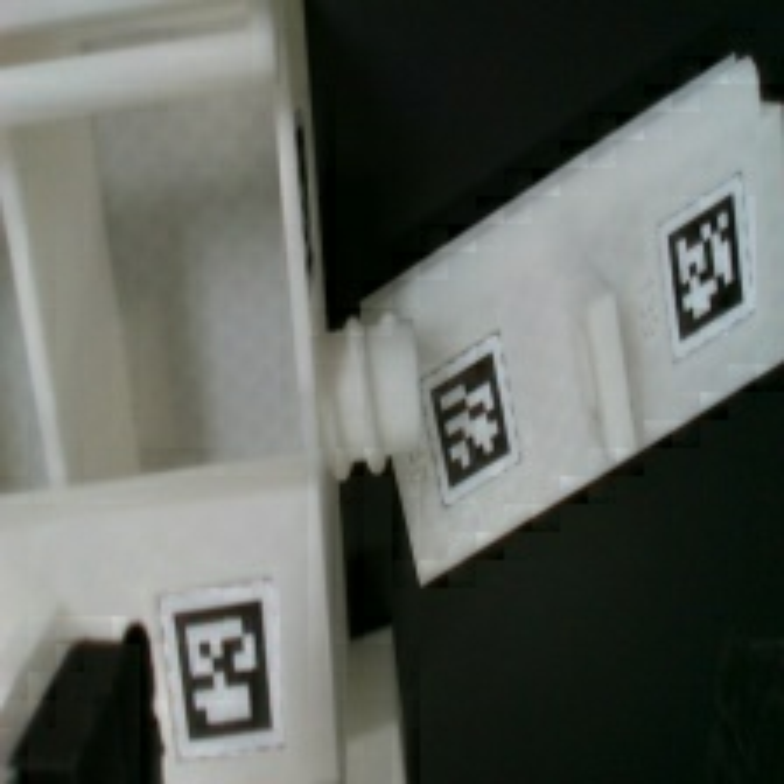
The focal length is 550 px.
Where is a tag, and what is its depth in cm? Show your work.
Position in the image: (222, 666)
Endpoints: (166, 676), (273, 664)
Apparent span = √((273 - 166)² + (676 - 664)²) = 108 px
Actual span ≈ 2.5 cm
Depth = focal length × actual span / apparent span = 550 × 2.5 / 108 = 12.7 cm
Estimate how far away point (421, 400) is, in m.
0.17
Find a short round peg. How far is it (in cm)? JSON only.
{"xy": [369, 393], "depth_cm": 13.8}
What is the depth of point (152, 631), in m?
0.13
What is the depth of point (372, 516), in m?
0.19
